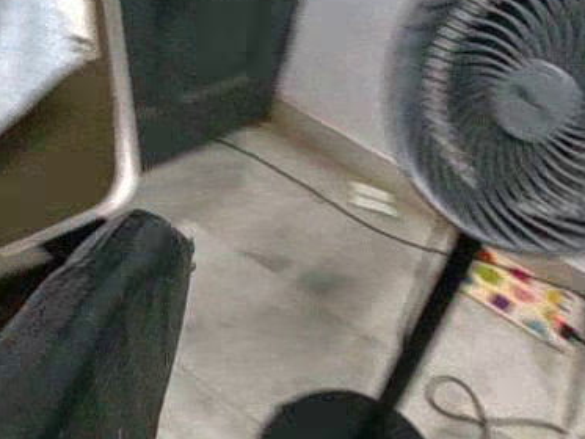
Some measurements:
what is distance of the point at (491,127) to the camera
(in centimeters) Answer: 51.2 cm
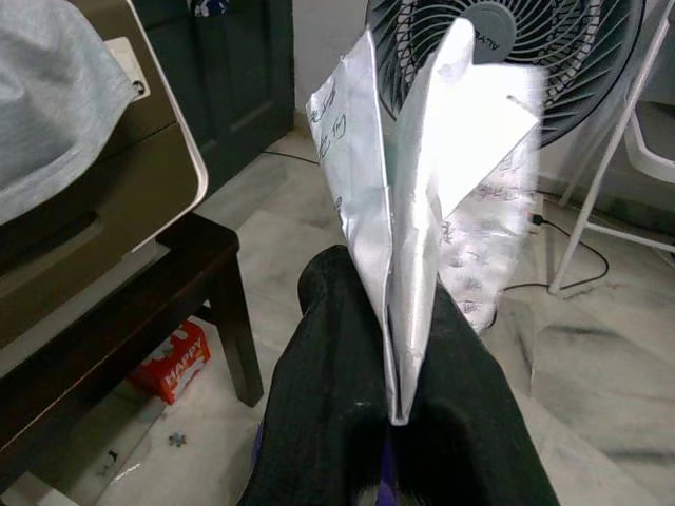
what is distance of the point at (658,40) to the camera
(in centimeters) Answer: 92.4 cm
